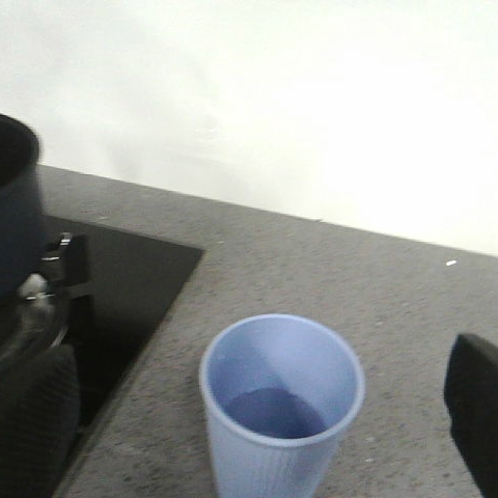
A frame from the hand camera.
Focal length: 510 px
1. Tell me if the pale blue ribbed cup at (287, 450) is further right than the fingers.
(a) No (b) Yes
(b)
2. Need the vertical delta between the gripper's pointing axis and the pale blue ribbed cup in gripper coordinates.
(a) 102mm up (b) 102mm down
(b)
3. How far must the jaws travel forward to reach the level of the pale blue ribbed cup?
(a) 85mm (b) 53mm
(a)
